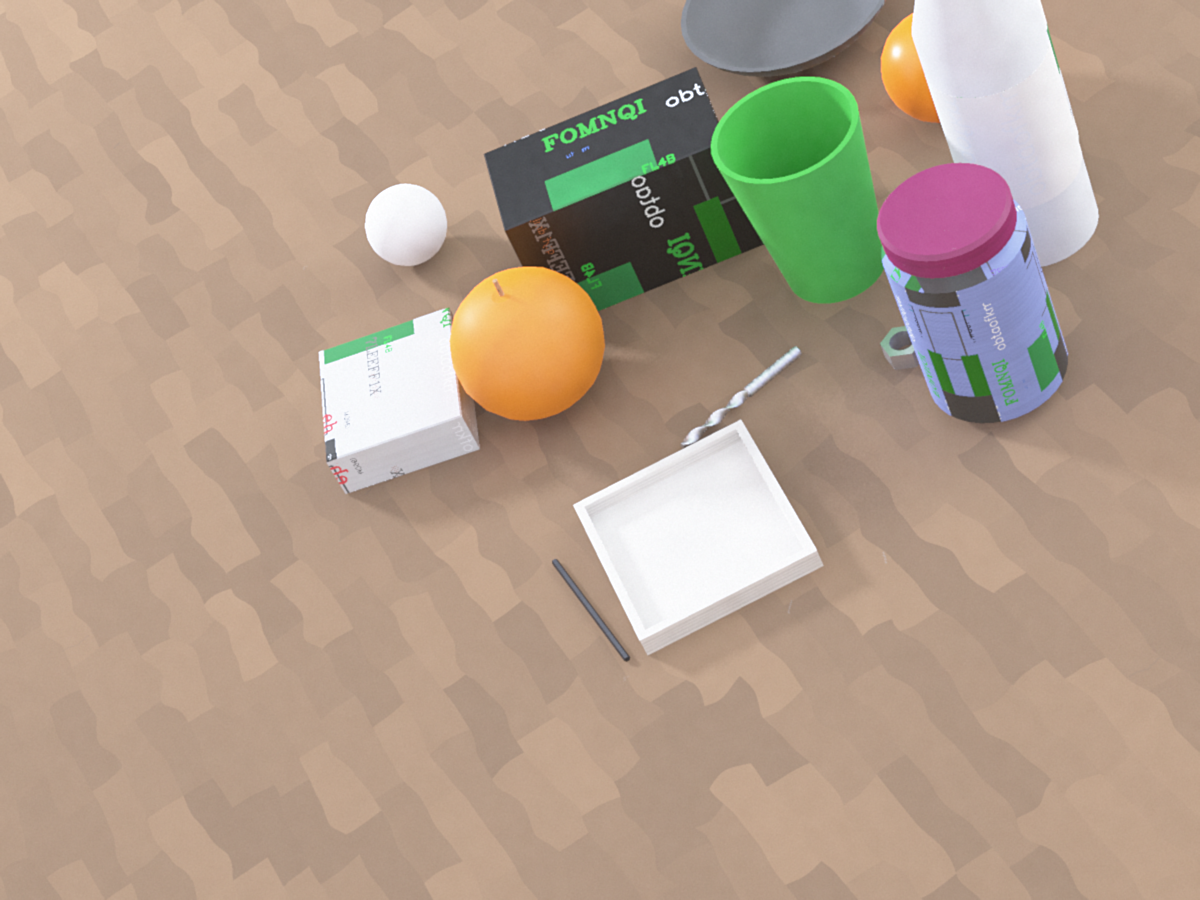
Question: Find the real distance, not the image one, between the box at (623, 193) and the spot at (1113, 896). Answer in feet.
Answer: 1.5

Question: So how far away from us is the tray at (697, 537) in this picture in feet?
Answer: 4.3

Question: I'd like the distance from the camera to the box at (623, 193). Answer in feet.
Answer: 4.6

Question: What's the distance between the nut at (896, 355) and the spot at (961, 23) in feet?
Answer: 0.6

